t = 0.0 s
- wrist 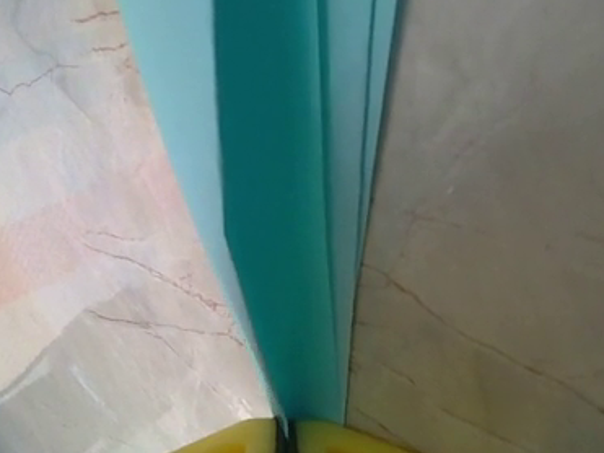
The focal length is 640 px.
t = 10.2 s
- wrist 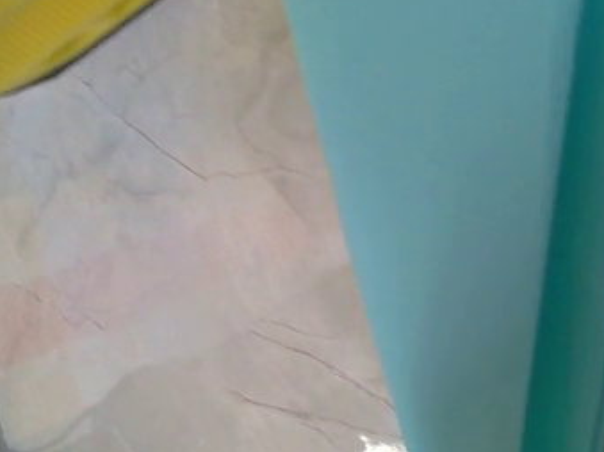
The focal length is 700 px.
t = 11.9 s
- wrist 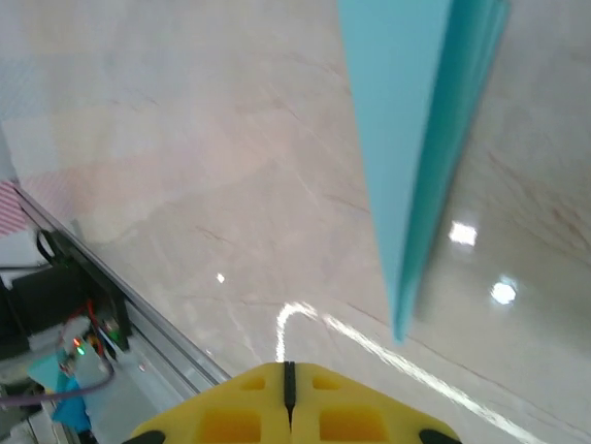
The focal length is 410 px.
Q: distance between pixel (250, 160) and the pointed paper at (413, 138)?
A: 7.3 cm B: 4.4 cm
A
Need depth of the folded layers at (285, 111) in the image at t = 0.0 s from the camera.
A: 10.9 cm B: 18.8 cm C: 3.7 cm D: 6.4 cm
D
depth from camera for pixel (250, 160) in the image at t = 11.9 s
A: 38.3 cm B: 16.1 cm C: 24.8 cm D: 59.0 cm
B
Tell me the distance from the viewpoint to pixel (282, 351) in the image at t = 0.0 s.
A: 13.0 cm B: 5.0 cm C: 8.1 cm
C
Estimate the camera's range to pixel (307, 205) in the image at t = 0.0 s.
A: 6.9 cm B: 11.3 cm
A
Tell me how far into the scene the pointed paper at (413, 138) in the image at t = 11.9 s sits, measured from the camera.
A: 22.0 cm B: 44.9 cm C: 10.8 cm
C
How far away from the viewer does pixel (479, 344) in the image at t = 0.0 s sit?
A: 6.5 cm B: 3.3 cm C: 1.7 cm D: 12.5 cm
A
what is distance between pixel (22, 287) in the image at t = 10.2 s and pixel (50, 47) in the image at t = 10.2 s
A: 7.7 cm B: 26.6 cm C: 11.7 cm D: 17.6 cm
D
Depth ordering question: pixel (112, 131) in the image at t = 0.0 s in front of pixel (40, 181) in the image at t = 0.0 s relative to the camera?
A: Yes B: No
A
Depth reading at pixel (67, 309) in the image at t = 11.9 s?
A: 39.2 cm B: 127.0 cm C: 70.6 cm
A
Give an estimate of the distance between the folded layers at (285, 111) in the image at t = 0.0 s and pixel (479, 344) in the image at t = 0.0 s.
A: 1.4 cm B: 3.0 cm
B
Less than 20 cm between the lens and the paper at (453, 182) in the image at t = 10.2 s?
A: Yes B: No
A
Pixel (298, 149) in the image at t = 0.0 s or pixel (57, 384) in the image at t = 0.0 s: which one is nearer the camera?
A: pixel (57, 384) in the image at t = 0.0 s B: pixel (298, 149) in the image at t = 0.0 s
B
